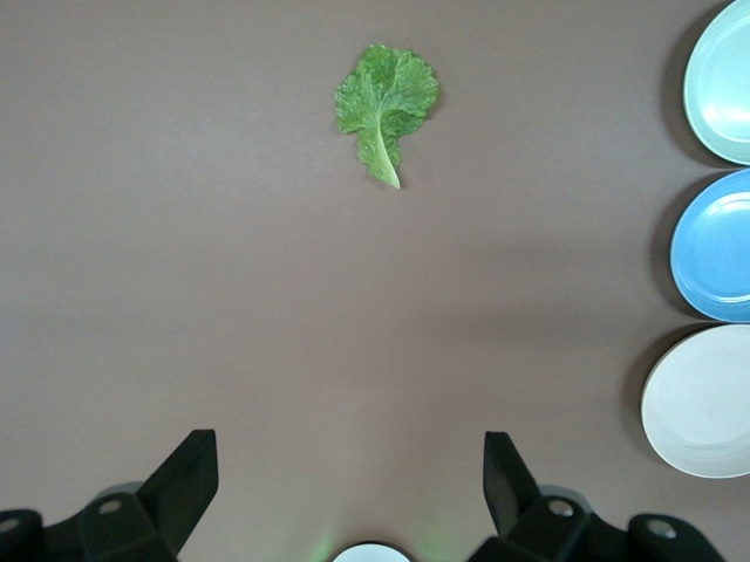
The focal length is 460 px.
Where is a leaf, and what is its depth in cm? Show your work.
Position in the image: (387, 98)
Edges: (359, 158), (404, 50)
Span in the image = sqrt((404 - 359)^2 + (158 - 50)^2) = 117 px
Real span ≈ 13.9 cm
Depth = focal length * real span / span in the image = 460 * 13.9 / 117 = 54.6 cm
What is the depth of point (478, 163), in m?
0.583
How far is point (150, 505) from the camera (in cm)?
11.2
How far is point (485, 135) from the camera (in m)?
0.576
